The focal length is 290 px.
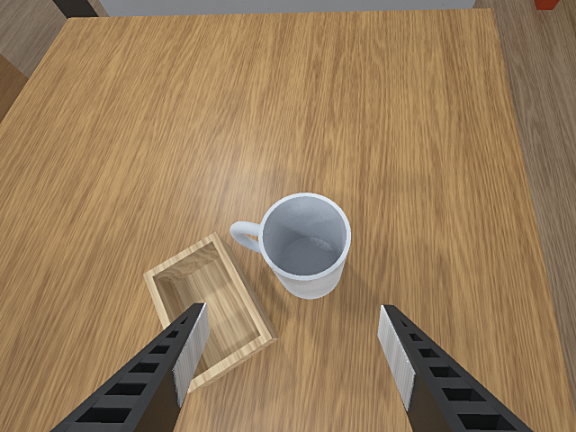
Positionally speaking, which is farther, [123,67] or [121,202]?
[123,67]

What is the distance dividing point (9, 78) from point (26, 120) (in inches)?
35.53

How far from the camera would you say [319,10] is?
1.818ft

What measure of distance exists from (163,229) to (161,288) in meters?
0.086

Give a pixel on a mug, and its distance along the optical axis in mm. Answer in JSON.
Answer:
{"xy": [301, 242], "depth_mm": 304}

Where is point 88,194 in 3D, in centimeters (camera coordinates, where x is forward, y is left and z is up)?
(36.3, 25.2, 2.7)

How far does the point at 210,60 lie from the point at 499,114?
39.9cm

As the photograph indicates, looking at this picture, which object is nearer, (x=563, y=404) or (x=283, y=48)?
(x=563, y=404)

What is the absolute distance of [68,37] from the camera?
0.500m

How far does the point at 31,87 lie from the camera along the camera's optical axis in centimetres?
45.7

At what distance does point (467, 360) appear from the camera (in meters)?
0.250

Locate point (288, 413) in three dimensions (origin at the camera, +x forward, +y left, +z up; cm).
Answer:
(24.9, 0.0, -17.1)

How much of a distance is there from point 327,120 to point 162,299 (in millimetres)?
279

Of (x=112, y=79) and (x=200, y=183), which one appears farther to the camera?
(x=112, y=79)

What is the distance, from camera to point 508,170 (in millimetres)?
315

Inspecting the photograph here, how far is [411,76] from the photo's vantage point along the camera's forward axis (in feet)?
1.252

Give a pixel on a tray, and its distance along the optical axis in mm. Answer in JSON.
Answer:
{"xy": [224, 305], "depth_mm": 288}

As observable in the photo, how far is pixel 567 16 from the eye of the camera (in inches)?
63.72

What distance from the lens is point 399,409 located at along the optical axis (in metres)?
0.241
